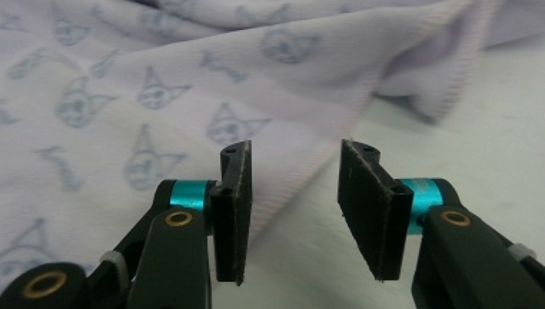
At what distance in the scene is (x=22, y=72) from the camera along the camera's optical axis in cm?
18.3

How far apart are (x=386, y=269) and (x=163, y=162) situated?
99 mm

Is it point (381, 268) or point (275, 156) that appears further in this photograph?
point (275, 156)

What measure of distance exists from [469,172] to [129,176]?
14.0 centimetres

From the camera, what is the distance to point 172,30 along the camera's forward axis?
0.185m

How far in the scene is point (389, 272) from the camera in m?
0.075

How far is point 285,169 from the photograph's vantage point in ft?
0.379

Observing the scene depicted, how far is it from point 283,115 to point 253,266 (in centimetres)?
6.8

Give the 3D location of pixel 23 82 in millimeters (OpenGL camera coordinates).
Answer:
(-147, 43, -179)

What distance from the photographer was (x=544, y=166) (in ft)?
0.420

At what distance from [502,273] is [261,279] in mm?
77

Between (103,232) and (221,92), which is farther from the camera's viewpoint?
(221,92)

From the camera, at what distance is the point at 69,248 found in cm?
10.8

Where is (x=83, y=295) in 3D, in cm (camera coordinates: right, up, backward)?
(-3.3, -2.4, -5.3)

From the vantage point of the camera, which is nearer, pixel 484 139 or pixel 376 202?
pixel 376 202

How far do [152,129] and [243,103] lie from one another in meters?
0.047

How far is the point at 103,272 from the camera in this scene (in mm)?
60

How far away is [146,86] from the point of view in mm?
169

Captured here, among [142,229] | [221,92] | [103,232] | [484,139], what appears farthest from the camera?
[221,92]

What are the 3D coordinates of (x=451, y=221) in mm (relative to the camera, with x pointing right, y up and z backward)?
(39, -14, -68)

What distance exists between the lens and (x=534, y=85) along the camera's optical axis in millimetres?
152

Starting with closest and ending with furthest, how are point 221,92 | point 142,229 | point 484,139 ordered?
point 142,229
point 484,139
point 221,92
